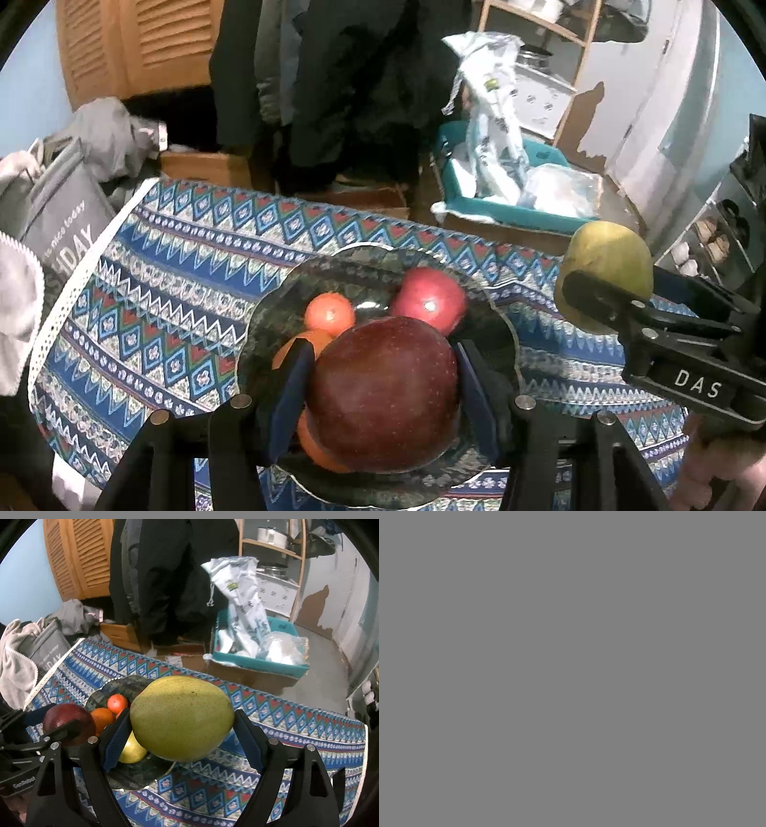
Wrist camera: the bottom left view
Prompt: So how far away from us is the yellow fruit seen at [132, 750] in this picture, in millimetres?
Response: The camera is 208mm from the yellow fruit seen at [132, 750].

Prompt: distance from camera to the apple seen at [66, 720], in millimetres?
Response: 110mm, roughly.

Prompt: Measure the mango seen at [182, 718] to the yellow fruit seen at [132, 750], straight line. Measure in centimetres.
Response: My estimate is 18.2cm.

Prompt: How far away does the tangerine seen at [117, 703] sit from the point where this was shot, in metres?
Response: Roughly 0.283m from the viewpoint.

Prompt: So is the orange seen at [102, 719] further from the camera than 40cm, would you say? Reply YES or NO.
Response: NO.

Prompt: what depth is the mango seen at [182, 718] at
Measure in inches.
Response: Roughly 3.2in from the viewpoint.

